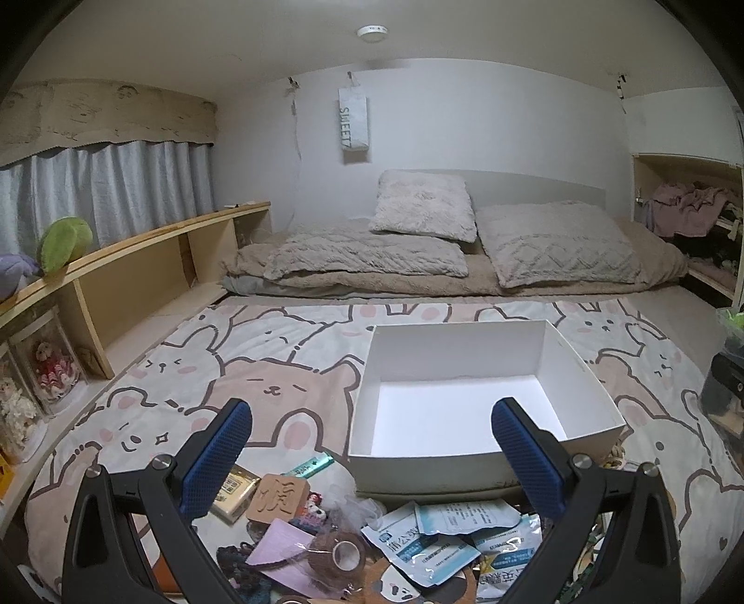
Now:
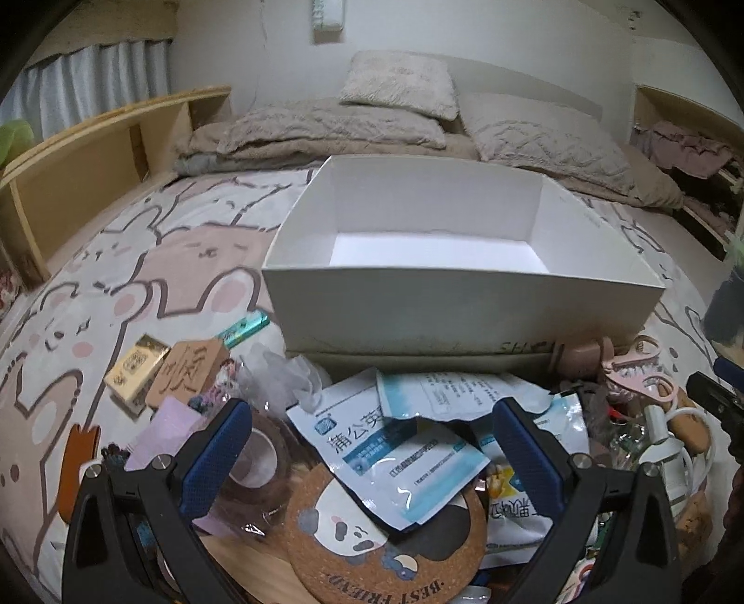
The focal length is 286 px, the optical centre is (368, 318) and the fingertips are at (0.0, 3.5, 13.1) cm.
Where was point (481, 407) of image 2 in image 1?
[476, 525]
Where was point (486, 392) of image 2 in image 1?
[481, 516]
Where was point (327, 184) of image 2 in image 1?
[374, 351]
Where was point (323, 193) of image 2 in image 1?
[372, 361]
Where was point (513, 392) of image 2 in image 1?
[499, 514]
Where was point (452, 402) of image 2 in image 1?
[459, 523]
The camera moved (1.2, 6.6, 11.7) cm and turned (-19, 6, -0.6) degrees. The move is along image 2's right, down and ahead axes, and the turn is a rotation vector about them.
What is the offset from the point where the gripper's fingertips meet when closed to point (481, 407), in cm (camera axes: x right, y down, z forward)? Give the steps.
In image 1: (476, 525)
Lens distortion: too large to triangulate
Estimated depth ≈ 13.8 cm
Right of the camera ≈ 6.0 cm
Down from the camera ≈ 4.7 cm
From the fingertips = (right, down, depth) - fingertips = (6.0, 4.7, 13.8) - (0.0, 3.5, 13.1) = (6.0, 1.2, 0.7) cm
Between the fingers? no
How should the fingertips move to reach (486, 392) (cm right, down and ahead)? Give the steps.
In image 1: (481, 516)
Lens distortion: too large to triangulate
Estimated depth ≈ 15.1 cm
Right of the camera ≈ 6.8 cm
Down from the camera ≈ 4.3 cm
From the fingertips = (right, down, depth) - fingertips = (6.8, 4.3, 15.1) - (0.0, 3.5, 13.1) = (6.8, 0.8, 2.0) cm
Between the fingers? no
